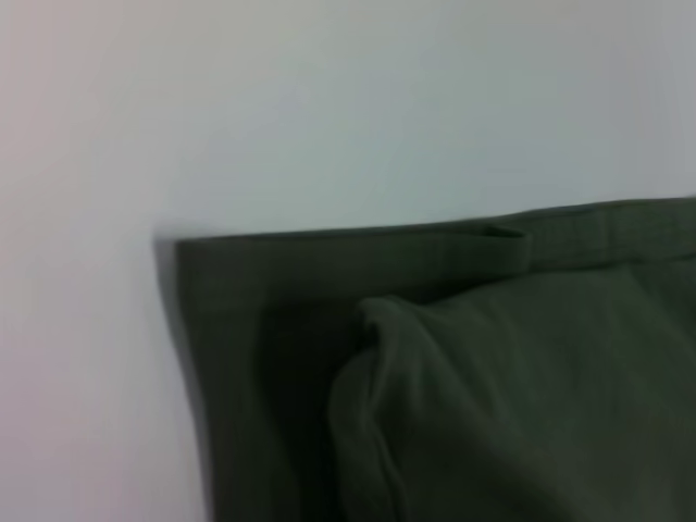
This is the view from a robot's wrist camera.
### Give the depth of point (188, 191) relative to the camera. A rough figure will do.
approx. 7 inches

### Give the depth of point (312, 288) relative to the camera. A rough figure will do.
approx. 8 inches

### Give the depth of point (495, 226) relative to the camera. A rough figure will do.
approx. 10 inches

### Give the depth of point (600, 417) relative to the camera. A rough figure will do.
approx. 10 inches

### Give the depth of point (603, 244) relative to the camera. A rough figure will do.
approx. 13 inches

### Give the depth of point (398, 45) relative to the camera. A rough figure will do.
approx. 10 inches

